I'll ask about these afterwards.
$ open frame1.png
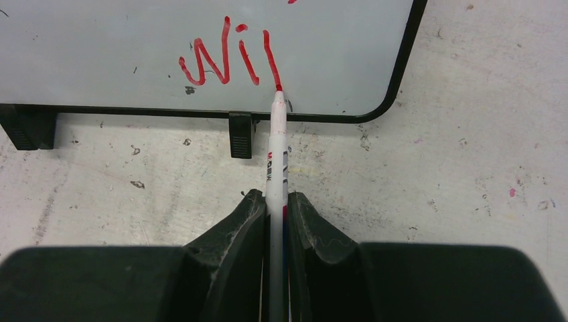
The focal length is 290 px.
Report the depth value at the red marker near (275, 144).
140 mm.
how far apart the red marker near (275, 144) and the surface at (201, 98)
60 mm.
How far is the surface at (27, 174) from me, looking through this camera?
205 mm.
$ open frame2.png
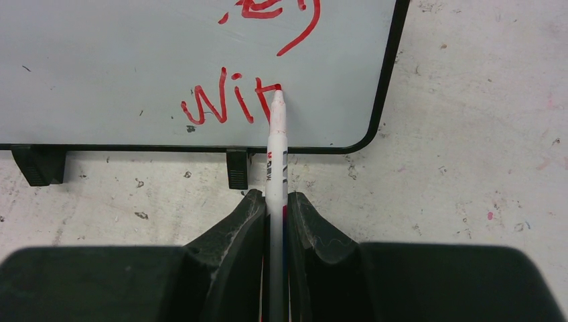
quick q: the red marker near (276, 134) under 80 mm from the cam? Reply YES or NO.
NO.
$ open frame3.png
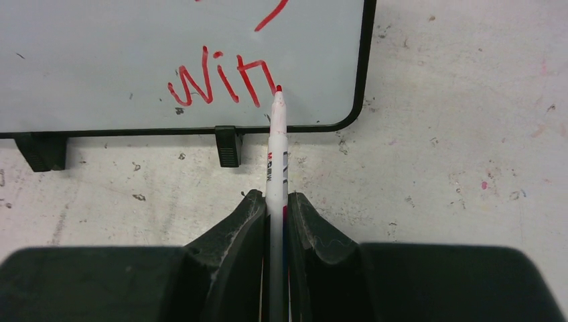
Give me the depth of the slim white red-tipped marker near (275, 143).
141 mm.
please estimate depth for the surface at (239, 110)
184 mm.
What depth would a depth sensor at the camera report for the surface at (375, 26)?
225 mm.
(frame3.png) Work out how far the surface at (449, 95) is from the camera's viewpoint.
212 mm.
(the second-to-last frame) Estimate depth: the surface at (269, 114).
170 mm.
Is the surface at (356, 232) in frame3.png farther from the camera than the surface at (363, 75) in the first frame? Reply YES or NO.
YES.
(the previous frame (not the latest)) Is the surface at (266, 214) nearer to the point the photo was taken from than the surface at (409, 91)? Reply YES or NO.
YES.
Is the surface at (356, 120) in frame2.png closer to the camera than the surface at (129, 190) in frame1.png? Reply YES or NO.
YES.
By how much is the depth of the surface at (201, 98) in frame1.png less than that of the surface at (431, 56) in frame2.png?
55 mm.
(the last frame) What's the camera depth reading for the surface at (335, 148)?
214 mm.
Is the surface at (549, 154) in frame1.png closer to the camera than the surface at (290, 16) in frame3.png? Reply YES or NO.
NO.
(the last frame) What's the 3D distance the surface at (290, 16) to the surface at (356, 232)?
144 mm.
